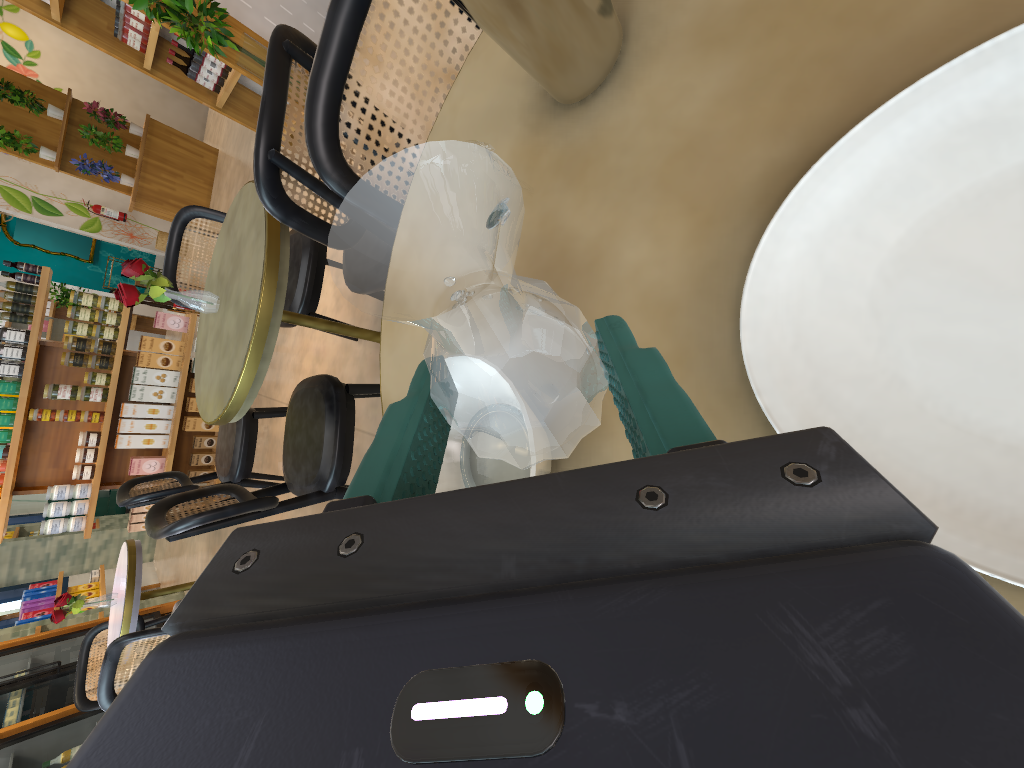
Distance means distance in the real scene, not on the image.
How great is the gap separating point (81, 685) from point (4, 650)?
67.53 inches

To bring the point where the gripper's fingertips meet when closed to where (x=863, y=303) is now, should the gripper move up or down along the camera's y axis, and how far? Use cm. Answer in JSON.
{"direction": "up", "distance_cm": 2.5}

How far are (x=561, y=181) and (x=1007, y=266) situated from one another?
0.789ft

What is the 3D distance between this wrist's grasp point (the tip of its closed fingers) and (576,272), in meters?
0.148

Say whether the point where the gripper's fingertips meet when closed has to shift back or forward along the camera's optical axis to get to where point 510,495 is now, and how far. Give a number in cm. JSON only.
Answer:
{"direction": "back", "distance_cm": 8.8}

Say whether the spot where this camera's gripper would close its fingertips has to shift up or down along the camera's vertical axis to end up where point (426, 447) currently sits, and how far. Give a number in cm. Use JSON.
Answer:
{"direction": "down", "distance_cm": 3.0}

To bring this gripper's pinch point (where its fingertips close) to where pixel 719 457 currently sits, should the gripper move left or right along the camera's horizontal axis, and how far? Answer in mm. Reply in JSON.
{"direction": "right", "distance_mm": 29}

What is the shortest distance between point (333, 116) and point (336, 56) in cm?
7.1

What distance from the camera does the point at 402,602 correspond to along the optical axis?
5.5 centimetres

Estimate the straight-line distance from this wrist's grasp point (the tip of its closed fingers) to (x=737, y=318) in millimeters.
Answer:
130

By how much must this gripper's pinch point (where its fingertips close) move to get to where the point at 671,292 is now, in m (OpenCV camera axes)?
(0.092, -0.045, 0.075)

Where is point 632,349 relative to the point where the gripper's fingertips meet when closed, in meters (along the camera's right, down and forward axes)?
(0.033, 0.000, -0.036)

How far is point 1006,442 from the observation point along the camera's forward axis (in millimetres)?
136

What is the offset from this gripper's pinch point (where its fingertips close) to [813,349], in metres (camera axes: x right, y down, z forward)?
(0.133, -0.005, 0.020)

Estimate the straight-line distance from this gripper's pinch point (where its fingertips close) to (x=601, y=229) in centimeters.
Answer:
16.1

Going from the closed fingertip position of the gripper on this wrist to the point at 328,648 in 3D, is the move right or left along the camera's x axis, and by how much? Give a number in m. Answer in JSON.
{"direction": "left", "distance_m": 0.028}

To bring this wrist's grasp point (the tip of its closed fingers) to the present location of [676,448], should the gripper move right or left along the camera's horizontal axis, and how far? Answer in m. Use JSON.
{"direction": "right", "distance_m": 0.030}

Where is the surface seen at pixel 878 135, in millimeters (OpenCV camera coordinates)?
(156, -106, 161)

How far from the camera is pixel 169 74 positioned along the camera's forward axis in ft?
8.795

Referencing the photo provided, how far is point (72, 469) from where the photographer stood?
285.7 cm
